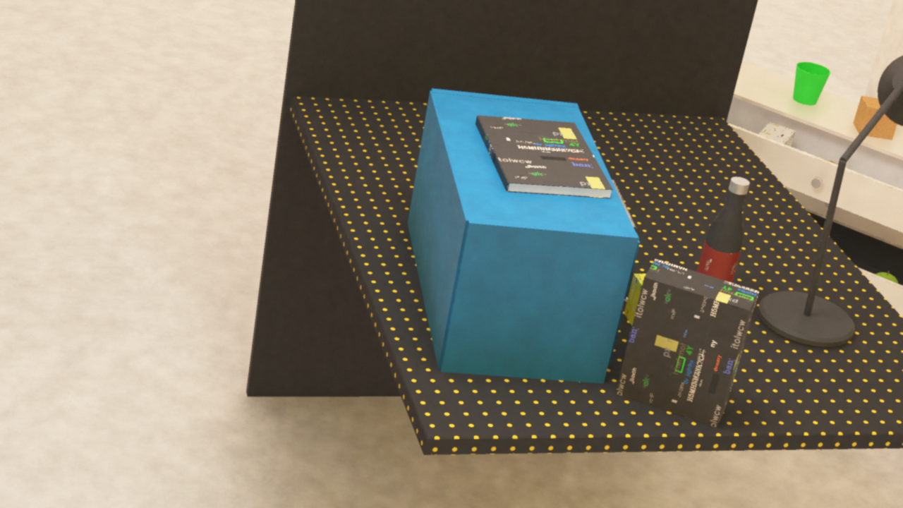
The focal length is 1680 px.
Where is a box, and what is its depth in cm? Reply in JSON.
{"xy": [686, 342], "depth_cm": 242.3}
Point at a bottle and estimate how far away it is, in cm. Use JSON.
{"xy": [725, 235], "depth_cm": 270.4}
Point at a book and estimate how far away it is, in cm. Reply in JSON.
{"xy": [542, 157], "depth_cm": 256.0}
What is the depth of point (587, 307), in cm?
245.1
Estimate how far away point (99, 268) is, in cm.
398.1
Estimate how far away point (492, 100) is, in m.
2.769
